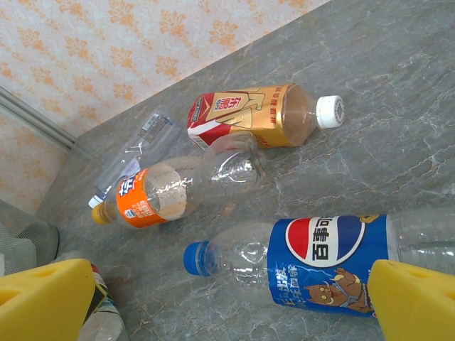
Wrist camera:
From the camera's view, which side of the yellow cap located at column 98, row 212 should you push, right or left, to slide it toward the Pepsi bottle located at column 307, row 263? Return JSON.
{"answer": "left"}

Going sideways from the left border of the picture to the Pepsi bottle located at column 307, row 263, would the path cross the yellow cap located at column 98, row 212's horizontal position? Return JSON.
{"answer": "yes"}

Rebuilding this photo as paper cutout layers, should the Pepsi bottle located at column 307, row 263 be placed behind the yellow cap located at column 98, row 212? Return JSON.
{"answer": "no"}

To keep clear of the white cap located at column 329, row 106, which way should the gripper head, left or right, from the camera's view? Return JSON.
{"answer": "left"}

Would tapping the white cap located at column 329, row 106 from the right move it closer to the middle of the image? Return JSON.
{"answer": "yes"}

If this photo were rotated 180 degrees, which would then sit nearer the bottom edge, the Pepsi bottle located at column 307, row 263 or the white cap located at column 329, row 106? Return JSON.
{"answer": "the white cap"}

